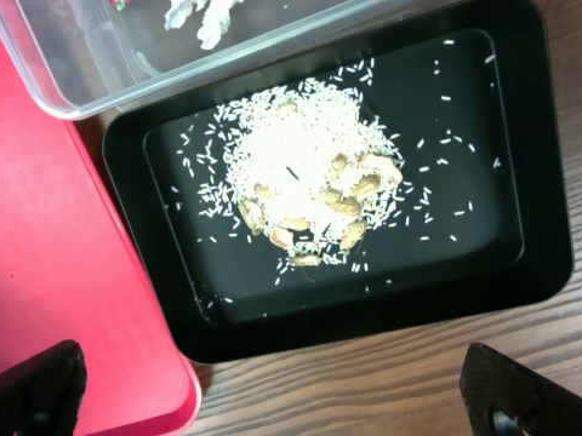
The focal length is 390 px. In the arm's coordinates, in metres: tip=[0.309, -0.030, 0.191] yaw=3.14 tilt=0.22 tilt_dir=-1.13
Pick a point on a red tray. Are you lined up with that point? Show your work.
Red tray: at (16, 276)
Where the gripper would land: (300, 204)
Offset right in the picture ≈ -0.241 m
Offset up in the picture ≈ -0.070 m
Picture right, in the arm's axes = (cos(yaw), sin(yaw)) = (cos(3.14), sin(3.14)) = (-1.000, 0.002)
Picture up, in the arm's axes = (-sin(yaw), cos(yaw)) = (-0.002, -1.000)
Move = offset right · picture right + offset up · picture up = -0.241 · (-1.000, 0.002) + (-0.070) · (-0.002, -1.000) = (0.241, 0.070) m
New position = tip + move = (0.309, -0.030) + (0.241, 0.070) = (0.550, 0.040) m
Length of the move = √(0.241² + 0.070²) = 0.251 m
Lined up (within 0.02 m)? 0.251 ≥ 0.02, so no
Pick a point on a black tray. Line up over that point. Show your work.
Black tray: at (439, 279)
Where the gripper would land: (300, 204)
Offset right in the picture ≈ 0.102 m
Offset up in the picture ≈ -0.053 m
Picture right, in the arm's axes = (cos(yaw), sin(yaw)) = (cos(3.14), sin(3.14)) = (-1.000, 0.002)
Picture up, in the arm's axes = (-sin(yaw), cos(yaw)) = (-0.002, -1.000)
Move = offset right · picture right + offset up · picture up = 0.102 · (-1.000, 0.002) + (-0.053) · (-0.002, -1.000) = (-0.102, 0.053) m
New position = tip + move = (0.309, -0.030) + (-0.102, 0.053) = (0.207, 0.023) m
Length of the move = √((-0.102)² + 0.053²) = 0.115 m
Already lined up (within 0.02 m)? 0.115 ≥ 0.02, so no
